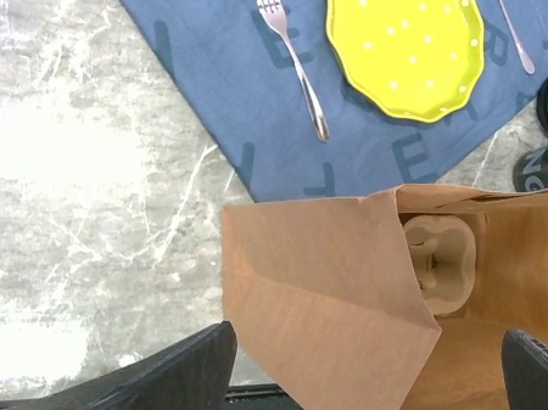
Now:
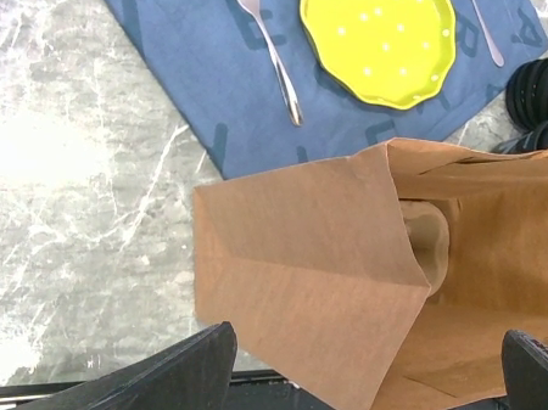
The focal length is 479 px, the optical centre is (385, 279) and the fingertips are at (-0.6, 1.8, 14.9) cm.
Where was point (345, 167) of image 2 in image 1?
[358, 207]
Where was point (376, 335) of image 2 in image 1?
[388, 374]
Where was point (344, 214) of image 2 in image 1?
[358, 250]
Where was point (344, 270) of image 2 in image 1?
[359, 302]
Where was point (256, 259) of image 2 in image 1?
[279, 281]
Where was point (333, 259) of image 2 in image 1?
[349, 291]
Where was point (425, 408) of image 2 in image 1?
out of view
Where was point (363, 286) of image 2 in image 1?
[377, 321]
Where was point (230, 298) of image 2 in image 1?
[255, 318]
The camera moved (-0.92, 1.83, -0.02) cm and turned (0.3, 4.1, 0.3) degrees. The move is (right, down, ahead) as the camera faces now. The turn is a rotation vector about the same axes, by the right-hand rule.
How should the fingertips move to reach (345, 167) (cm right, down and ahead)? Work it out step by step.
Same point in image 1: (358, 207)
Lens distortion: small
Corrected for the turn = (358, 207) rotated by (-0.3, -4.1, -0.3) degrees = (323, 209)
Disparity in y = 209 - 167 = 42 px
Pixels from centre = 209 - 279 = -70 px
Depth = (focal length * move down - pixels from centre * move ahead) / disparity = (479 * 1.83 - (-70) * (-0.02)) / 42 = (876.57 - 1.4) / 42 = 875.17 / 42 = 20.8 cm
Right of the camera = (x - centre x) * depth / focal length = (345 - 385) * 20.8 / 479 = -1.7 cm
Down from the camera = (y - centre y) * depth / focal length = (167 - 279) * 20.8 / 479 = -4.9 cm
Offset = (right, down, depth) - fingertips = (-1.7, -4.9, 20.8) - (-0.6, 1.8, 14.9) = (-1.1, -6.7, 5.9) cm
Would the fingertips close on that exact spot? no
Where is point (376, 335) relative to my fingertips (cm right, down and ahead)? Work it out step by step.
Same point in image 1: (388, 374)
Lens distortion: small
Corrected for the turn = (388, 374) rotated by (-0.3, -4.1, -0.3) degrees = (354, 377)
Disparity in y = 377 - 335 = 42 px
Pixels from centre = 377 - 279 = 98 px
Depth = (focal length * move down - pixels from centre * move ahead) / disparity = (479 * 1.83 - 98 * (-0.02)) / 42 = (876.57 - (-1.96)) / 42 = 878.53 / 42 = 20.9 cm
Right of the camera = (x - centre x) * depth / focal length = (376 - 385) * 20.9 / 479 = -0.4 cm
Down from the camera = (y - centre y) * depth / focal length = (335 - 279) * 20.9 / 479 = 2.4 cm
Offset = (right, down, depth) - fingertips = (-0.4, 2.4, 20.9) - (-0.6, 1.8, 14.9) = (0.2, 0.6, 6.0) cm
Would the fingertips close on that exact spot? no
